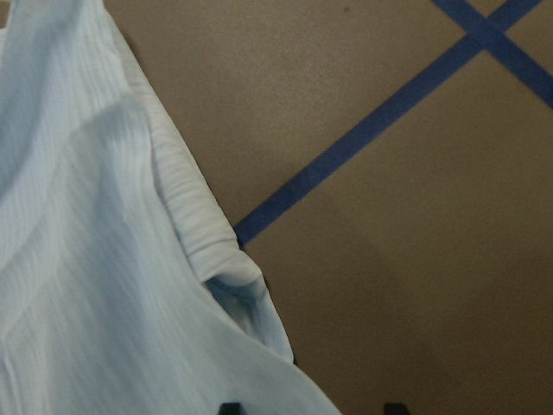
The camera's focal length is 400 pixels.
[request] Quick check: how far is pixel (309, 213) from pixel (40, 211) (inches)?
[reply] Straight line: 5 inches.
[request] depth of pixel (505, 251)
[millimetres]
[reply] Somewhere near 154 millimetres.
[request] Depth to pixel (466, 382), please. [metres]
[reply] It's 0.15 metres away.
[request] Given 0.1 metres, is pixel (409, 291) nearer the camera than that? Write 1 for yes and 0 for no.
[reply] 0
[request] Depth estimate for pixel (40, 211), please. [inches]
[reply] 7 inches or so.
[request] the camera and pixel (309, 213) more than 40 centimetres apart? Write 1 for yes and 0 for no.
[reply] 0
